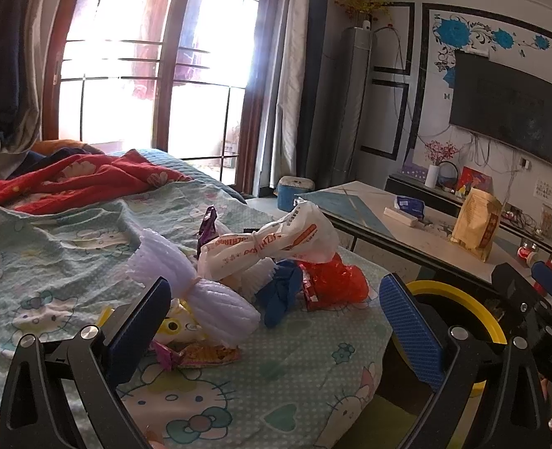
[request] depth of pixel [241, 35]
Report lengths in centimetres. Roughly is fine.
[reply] 169 centimetres
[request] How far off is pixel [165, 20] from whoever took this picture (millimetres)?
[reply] 1222 millimetres
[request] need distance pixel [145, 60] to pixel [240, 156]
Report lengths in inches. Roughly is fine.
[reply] 46 inches
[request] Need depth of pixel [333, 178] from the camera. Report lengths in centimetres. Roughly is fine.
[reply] 247 centimetres
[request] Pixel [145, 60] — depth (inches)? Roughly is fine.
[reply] 51 inches
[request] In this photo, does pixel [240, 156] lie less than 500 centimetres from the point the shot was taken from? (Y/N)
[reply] Y
